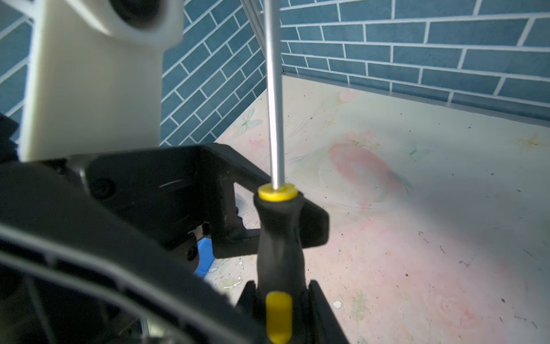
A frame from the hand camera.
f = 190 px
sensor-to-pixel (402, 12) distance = 35.9 cm
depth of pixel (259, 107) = 67.2 cm
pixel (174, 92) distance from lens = 58.6 cm
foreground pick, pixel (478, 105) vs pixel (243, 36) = pixel (478, 105)
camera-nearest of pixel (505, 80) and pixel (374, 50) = pixel (505, 80)
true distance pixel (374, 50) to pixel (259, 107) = 36.6 cm
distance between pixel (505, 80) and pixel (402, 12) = 20.3 cm
